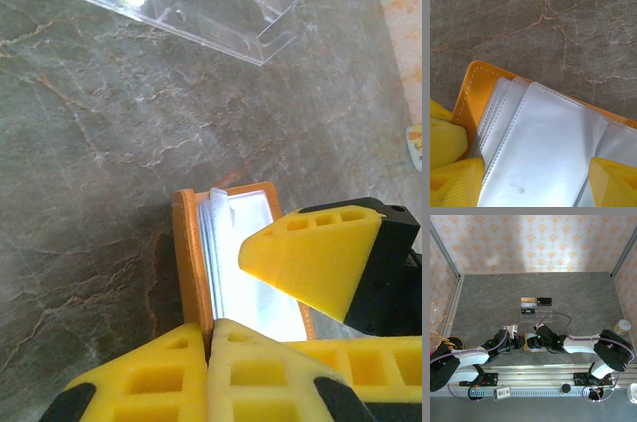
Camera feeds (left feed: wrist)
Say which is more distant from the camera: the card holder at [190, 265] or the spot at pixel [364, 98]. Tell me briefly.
The spot at pixel [364, 98] is farther.

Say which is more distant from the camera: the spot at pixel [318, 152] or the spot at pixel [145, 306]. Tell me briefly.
The spot at pixel [318, 152] is farther.

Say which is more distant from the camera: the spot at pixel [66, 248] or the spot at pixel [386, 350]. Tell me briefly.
The spot at pixel [66, 248] is farther.

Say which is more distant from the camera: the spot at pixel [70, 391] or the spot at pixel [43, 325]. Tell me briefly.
The spot at pixel [43, 325] is farther.

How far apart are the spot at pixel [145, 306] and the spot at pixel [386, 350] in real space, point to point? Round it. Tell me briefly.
approx 9 cm

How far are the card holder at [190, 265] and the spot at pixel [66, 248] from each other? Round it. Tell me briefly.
~5 cm

